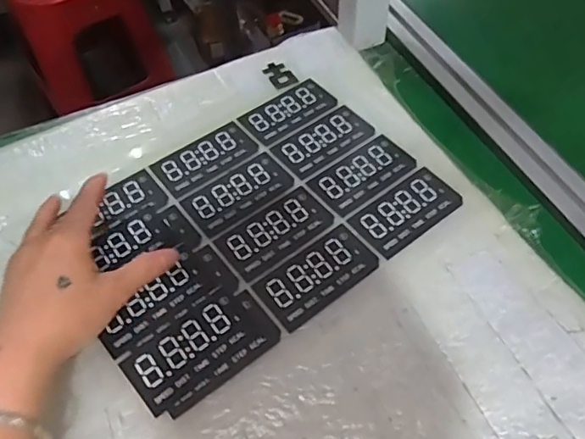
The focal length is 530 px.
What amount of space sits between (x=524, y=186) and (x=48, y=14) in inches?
48.85

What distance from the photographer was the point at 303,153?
47.7cm

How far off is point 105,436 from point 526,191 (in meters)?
0.379

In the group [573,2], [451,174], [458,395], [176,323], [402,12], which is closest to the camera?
[458,395]

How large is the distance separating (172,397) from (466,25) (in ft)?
5.362

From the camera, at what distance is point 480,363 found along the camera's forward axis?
0.358m

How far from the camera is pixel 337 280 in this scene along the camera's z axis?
0.400m

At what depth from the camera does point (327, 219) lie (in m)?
0.433

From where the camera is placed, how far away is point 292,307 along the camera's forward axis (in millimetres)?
388

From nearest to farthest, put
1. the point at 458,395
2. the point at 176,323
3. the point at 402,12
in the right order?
the point at 458,395, the point at 176,323, the point at 402,12

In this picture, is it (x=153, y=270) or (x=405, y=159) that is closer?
(x=153, y=270)

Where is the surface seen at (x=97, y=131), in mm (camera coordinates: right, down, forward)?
(-186, -84, 504)

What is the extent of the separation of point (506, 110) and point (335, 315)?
0.901 feet

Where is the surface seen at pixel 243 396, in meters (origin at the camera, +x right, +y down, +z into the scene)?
(-0.032, 0.118, 0.351)

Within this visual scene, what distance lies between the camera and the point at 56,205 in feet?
1.336

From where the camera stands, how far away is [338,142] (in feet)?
1.590

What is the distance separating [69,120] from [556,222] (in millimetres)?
452

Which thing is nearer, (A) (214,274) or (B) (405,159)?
(A) (214,274)

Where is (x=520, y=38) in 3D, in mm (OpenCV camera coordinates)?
(643, -509, 1485)

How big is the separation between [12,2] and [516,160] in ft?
4.185

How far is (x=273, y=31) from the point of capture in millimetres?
1461

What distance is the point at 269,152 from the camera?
0.480 metres

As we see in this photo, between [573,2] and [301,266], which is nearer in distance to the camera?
[301,266]
